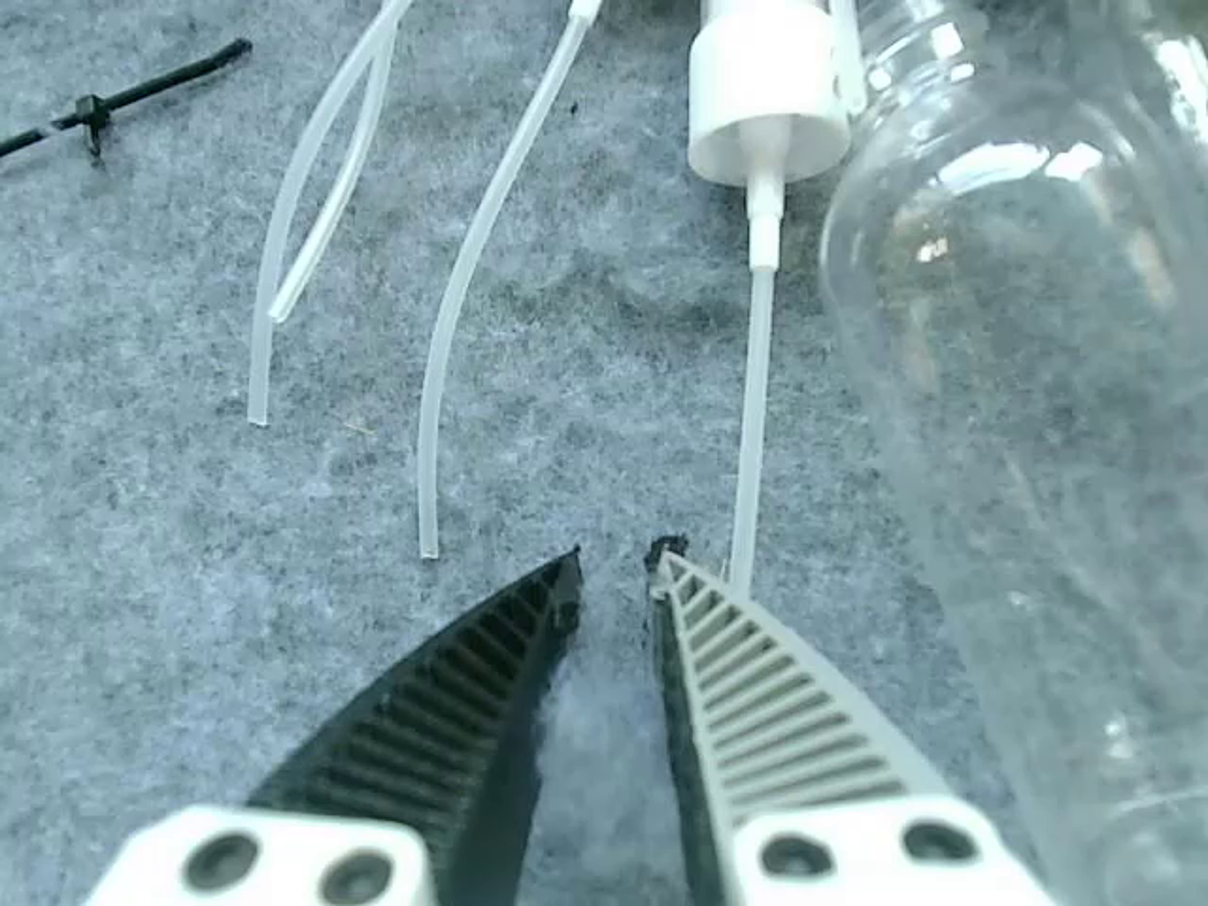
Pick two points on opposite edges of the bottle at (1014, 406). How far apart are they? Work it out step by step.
Real size ≈ 10.7 cm
Edges: (1014, 51), (1014, 786)
Size in pixels = 786 - 51 = 735 px
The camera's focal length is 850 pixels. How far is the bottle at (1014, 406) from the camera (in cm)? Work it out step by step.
Depth = focal length × real size / size in pixels = 850 × 10.7 / 735 = 12.4 cm
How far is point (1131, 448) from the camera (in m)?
0.121
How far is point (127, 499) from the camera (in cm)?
15.9
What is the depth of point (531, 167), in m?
0.143
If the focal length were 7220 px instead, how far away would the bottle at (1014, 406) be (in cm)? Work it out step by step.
Depth = focal length × real size / size in pixels = 7220 × 10.7 / 735 = 105.1 cm
